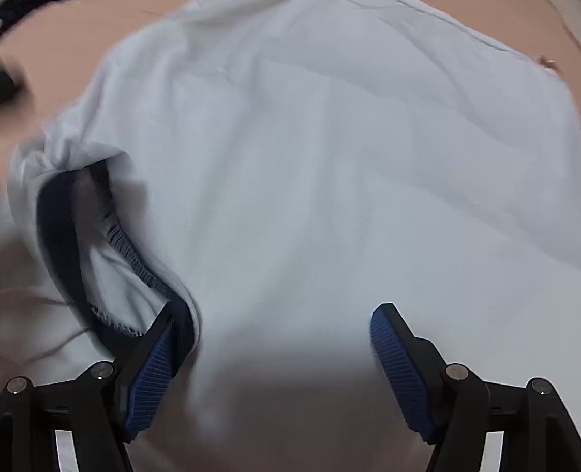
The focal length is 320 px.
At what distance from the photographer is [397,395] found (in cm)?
8.6

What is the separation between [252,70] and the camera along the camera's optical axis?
0.518ft

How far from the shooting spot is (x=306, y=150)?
0.144 meters

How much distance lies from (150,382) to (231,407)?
0.039 metres

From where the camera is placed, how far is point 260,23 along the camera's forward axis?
0.181 metres

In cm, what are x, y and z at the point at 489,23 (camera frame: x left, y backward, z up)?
(-24.7, -26.5, 25.6)

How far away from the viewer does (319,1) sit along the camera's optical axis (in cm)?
20.1

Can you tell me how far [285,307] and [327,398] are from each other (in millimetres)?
39

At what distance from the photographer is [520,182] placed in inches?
6.26

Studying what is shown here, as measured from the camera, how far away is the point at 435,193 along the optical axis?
14.6cm

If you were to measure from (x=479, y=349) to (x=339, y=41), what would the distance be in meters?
0.201

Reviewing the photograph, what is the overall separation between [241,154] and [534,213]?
0.555 ft

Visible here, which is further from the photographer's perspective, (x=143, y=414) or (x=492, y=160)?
(x=492, y=160)

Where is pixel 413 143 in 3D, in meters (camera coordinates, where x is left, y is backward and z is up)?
(-0.067, -0.158, 0.050)

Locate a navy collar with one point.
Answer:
(68, 240)

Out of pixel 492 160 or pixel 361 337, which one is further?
pixel 492 160

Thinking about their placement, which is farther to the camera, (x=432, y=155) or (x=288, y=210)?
(x=432, y=155)

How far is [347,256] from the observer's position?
12.8cm

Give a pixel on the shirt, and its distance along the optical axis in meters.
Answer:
[331, 121], 0.154 meters
